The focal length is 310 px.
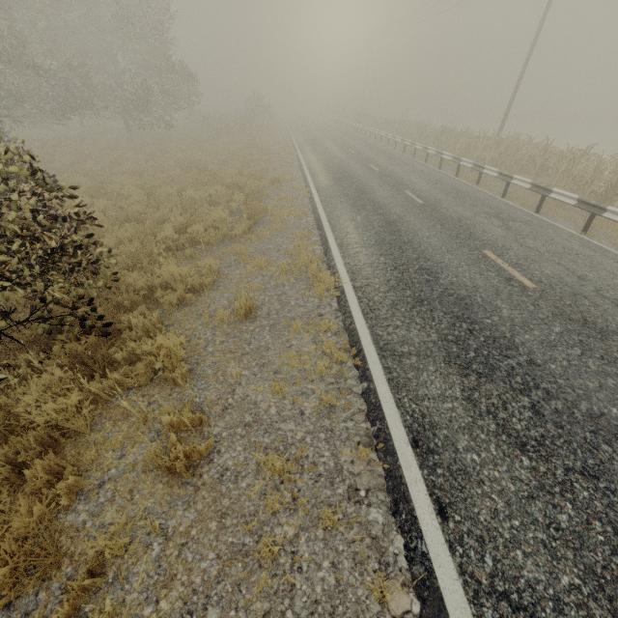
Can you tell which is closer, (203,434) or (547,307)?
(203,434)

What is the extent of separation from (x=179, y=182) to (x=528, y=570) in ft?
49.2

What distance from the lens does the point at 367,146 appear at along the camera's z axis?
938 inches

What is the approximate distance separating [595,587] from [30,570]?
4.61m

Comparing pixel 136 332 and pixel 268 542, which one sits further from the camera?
pixel 136 332

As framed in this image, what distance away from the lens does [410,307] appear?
5.57m

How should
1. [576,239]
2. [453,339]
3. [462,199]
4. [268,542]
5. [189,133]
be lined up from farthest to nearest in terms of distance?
1. [189,133]
2. [462,199]
3. [576,239]
4. [453,339]
5. [268,542]

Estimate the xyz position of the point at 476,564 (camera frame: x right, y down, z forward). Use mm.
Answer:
(1378, 2100, 2541)

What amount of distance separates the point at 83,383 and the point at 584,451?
6220 mm

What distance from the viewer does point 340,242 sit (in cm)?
812

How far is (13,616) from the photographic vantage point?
7.87ft

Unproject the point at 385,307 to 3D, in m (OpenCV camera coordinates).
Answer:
(1.39, -0.03, 5.61)

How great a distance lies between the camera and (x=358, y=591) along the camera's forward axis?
8.27 feet

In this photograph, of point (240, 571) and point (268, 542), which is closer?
point (240, 571)

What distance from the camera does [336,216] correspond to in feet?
32.3

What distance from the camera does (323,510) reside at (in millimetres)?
3006

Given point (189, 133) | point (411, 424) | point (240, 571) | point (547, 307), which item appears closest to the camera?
point (240, 571)

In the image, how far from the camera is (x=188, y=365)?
4.60m

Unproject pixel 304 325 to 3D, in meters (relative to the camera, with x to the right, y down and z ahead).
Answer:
(-0.07, 0.29, 5.33)

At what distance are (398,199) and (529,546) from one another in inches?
420

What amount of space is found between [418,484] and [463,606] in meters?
0.90
